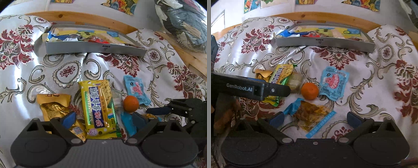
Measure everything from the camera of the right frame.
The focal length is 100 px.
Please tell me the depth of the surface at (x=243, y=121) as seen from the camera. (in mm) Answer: 68 millimeters
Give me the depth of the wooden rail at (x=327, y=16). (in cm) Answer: 41.5 centimeters
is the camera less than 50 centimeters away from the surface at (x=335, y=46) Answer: yes
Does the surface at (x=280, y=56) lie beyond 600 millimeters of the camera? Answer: no
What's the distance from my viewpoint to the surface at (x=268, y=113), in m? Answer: 0.157 meters
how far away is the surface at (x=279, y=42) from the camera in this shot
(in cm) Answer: 31.2 centimeters
